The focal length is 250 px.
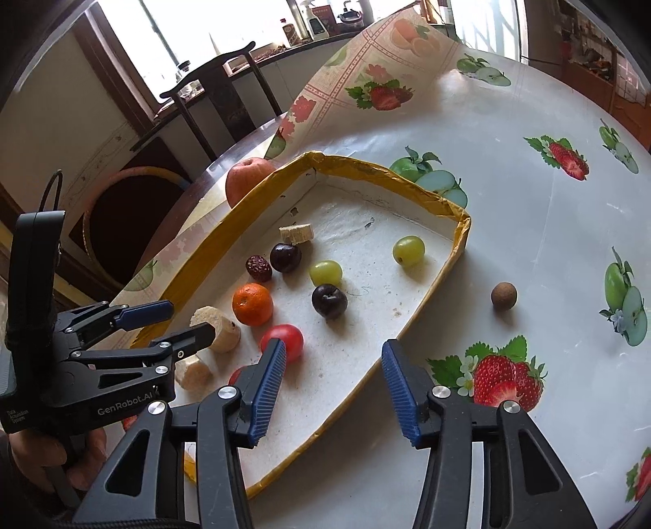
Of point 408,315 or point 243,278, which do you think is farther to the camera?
point 243,278

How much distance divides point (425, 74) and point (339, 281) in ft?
1.12

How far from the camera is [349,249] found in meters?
0.23

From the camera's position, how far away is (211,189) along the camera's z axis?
17.57 inches

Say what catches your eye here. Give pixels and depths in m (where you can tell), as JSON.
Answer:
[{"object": "fruit-print cloth", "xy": [549, 228]}, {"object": "round basket", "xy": [122, 212], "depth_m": 0.920}, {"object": "brown longan", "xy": [504, 296], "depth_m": 0.150}, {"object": "mandarin", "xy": [252, 304], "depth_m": 0.197}, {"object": "red apple", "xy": [248, 179], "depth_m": 0.241}, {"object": "yellow-rimmed white tray", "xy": [459, 240], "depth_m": 0.157}]

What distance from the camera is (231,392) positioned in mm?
74

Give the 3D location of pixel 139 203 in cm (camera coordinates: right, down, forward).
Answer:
(-97.5, -38.7, 95.1)

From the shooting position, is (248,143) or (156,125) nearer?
(248,143)

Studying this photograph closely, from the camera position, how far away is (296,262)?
22.0 centimetres

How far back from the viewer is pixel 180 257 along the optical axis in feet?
0.90

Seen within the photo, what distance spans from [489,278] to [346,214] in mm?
148

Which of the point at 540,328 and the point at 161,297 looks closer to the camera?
the point at 540,328

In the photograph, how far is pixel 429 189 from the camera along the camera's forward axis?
0.731 ft

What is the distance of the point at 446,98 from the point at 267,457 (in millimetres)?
437

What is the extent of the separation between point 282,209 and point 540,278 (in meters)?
0.26

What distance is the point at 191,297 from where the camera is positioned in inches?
9.09

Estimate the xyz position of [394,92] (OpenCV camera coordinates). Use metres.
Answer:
(0.088, -0.267, 0.276)

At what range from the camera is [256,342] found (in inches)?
8.07
